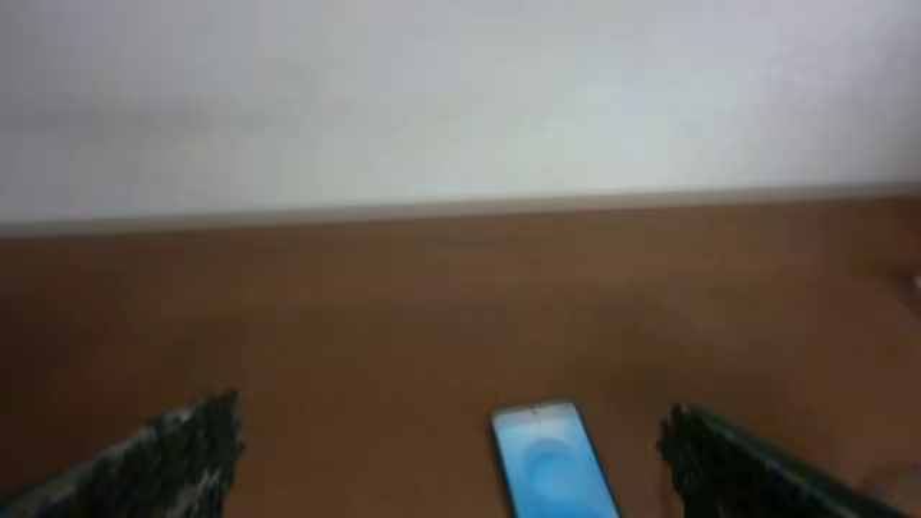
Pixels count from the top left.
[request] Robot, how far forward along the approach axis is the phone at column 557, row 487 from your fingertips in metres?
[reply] 0.169 metres
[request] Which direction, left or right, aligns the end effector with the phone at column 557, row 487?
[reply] right
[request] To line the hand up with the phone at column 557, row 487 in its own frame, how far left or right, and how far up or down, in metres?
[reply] 0.073 metres to the right and 0.235 metres down
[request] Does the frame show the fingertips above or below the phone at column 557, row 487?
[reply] above
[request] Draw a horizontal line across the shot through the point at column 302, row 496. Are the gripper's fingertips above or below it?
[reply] above
